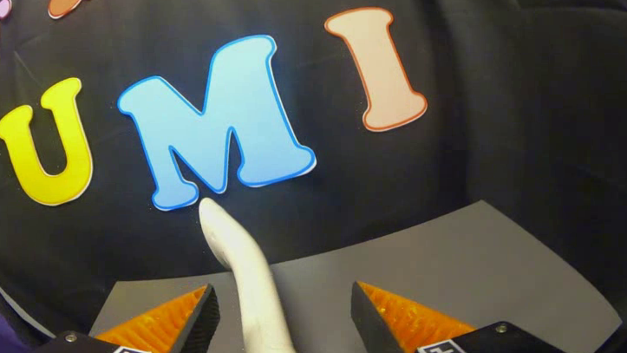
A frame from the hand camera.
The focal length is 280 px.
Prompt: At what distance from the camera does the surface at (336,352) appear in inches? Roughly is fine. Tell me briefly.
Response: 8 inches from the camera.

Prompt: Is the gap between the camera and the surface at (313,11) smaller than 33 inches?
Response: Yes

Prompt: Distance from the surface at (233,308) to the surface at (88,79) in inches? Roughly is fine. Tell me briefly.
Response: About 23 inches apart.

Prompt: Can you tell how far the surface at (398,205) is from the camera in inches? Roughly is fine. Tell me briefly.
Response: Somewhere near 24 inches.

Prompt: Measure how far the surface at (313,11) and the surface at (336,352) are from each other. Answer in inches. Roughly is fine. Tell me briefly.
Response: Just about 25 inches.

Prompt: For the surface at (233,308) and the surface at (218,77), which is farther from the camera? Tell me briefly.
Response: The surface at (218,77) sits farther back.

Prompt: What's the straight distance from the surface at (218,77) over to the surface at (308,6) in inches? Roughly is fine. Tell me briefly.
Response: 10 inches or so.

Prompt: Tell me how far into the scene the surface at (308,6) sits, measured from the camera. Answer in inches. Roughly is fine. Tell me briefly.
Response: The surface at (308,6) sits about 19 inches away.

